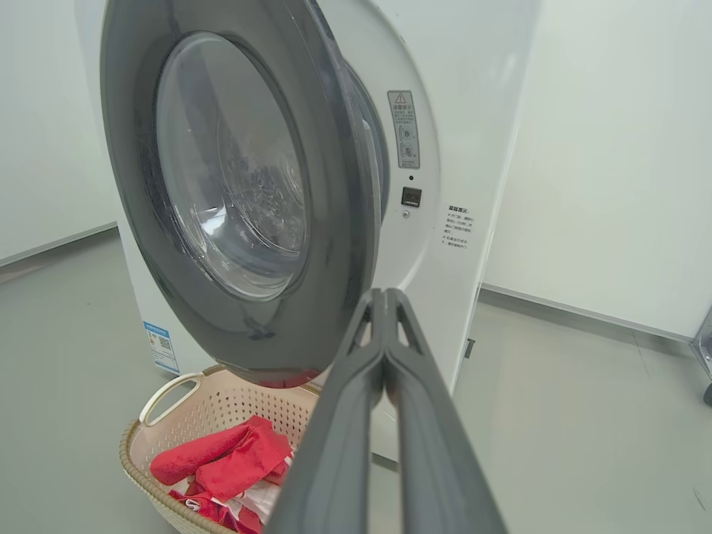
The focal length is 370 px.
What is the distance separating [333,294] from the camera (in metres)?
0.31

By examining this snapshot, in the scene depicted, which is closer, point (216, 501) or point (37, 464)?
point (216, 501)

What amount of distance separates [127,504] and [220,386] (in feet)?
0.69

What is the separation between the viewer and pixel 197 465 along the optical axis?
1.471ft

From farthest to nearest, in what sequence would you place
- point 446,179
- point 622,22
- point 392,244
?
1. point 622,22
2. point 392,244
3. point 446,179

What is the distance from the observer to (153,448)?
479 mm

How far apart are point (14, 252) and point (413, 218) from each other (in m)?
1.17

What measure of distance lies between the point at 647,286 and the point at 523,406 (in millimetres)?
459

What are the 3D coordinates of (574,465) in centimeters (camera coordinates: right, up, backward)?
(39.3, -35.7, -60.6)

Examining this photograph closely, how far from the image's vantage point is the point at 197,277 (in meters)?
0.52

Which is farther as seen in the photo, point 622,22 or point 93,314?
point 93,314

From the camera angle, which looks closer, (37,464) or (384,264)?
(384,264)

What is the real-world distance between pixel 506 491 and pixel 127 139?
0.77m

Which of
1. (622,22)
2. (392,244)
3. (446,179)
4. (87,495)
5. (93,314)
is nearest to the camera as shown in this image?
(446,179)

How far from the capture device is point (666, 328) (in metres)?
0.88

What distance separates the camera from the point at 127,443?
1.428 feet

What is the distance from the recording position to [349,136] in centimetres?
25.7

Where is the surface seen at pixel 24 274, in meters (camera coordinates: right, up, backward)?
(-0.986, -0.021, -1.086)

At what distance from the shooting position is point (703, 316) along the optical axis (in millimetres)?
825

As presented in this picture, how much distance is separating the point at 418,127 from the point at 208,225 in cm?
34.1

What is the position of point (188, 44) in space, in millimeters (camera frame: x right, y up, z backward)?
(-181, 239, -408)

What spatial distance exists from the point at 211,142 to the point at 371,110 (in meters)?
0.23

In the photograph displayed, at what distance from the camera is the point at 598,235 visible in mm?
869
